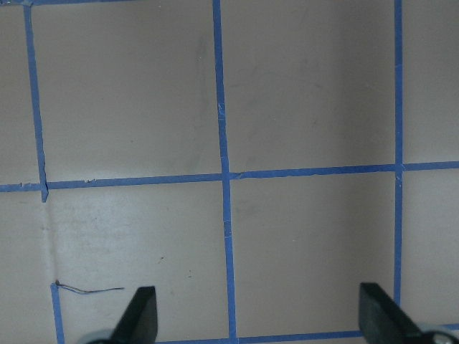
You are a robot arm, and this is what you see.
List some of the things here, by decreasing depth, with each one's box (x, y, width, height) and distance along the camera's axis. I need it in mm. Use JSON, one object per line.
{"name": "dark thin wire", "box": [55, 280, 70, 15], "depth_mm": 469}
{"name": "blue tape", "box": [50, 283, 15, 61], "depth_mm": 468}
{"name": "blue tape", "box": [404, 161, 55, 10], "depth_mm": 459}
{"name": "blue tape", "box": [24, 6, 24, 196], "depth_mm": 452}
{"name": "blue tape", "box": [0, 183, 41, 9], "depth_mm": 451}
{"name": "blue tape", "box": [212, 0, 25, 342], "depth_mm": 444}
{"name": "blue tape", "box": [394, 0, 10, 305], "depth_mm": 433}

